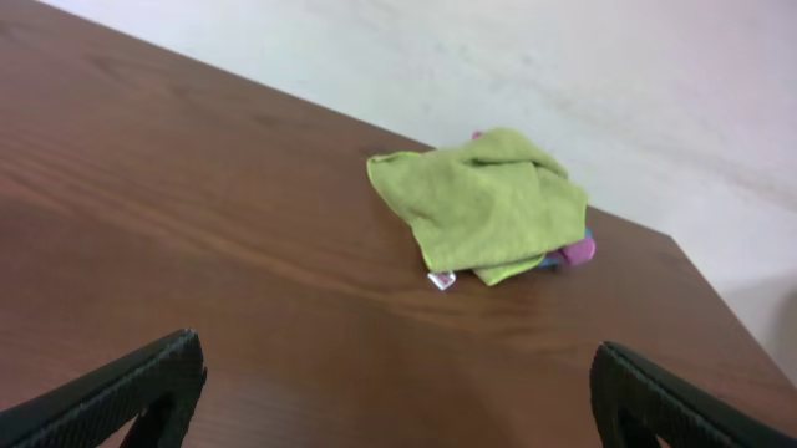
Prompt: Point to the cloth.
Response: x=399, y=346

